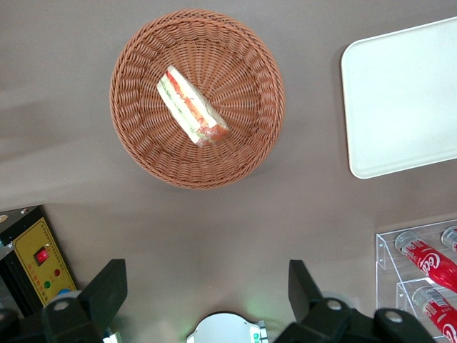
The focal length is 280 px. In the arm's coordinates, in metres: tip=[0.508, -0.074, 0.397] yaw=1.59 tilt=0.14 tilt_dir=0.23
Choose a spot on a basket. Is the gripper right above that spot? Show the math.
Basket: at (143, 143)
Spot straight below the gripper: (216, 142)
Error right in the picture ≈ -0.133 m
Error up in the picture ≈ 0.004 m
Picture right, in the arm's axes = (cos(yaw), sin(yaw)) = (cos(1.59), sin(1.59)) = (-0.019, 1.000)
Picture up, in the arm's axes = (-sin(yaw), cos(yaw)) = (-1.000, -0.019)
Move = error right * picture right + error up * picture up = -0.133 * (-0.019, 1.000) + 0.004 * (-1.000, -0.019) = (-0.001, -0.133) m
Target = tip + move = (0.508, -0.074) + (-0.001, -0.133) = (0.507, -0.207) m
Length of the move = sqrt((-0.001)^2 + (-0.133)^2) = 0.133 m
Lined up (within 0.02 m)? 0.133 >= 0.02, so no
